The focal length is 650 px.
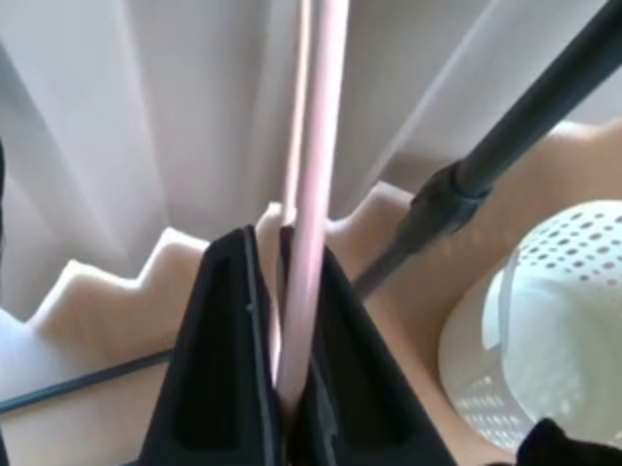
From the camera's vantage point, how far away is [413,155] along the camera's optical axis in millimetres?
1156

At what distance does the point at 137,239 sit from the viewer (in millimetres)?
1004

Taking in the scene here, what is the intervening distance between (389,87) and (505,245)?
0.60 metres

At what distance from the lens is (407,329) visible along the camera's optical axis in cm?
122.9

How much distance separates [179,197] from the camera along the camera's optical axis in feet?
3.30

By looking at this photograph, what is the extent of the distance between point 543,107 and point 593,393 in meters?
1.06

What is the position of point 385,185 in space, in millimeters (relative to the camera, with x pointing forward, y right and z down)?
(1297, 134, -90)

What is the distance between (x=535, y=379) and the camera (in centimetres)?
121.2

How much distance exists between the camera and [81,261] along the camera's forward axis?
106.6cm

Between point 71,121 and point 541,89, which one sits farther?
point 71,121

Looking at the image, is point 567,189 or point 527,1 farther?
point 567,189

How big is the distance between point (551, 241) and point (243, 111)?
61.5 cm

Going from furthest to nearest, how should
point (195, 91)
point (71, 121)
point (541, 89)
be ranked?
point (195, 91), point (71, 121), point (541, 89)

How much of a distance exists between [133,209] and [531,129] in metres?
0.69

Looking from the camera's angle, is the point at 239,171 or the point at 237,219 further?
the point at 237,219

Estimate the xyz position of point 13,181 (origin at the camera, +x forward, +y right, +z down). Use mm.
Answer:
(701, -336, -60)

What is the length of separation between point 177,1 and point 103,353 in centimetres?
74.8

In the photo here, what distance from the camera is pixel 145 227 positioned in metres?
1.01

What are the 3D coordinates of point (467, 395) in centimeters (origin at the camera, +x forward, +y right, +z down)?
(107.0, 24.3, 26.0)

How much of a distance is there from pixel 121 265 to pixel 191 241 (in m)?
0.19

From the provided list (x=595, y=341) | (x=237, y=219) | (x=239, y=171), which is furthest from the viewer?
(x=595, y=341)

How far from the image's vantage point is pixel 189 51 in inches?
24.21

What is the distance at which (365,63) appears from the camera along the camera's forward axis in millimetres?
790
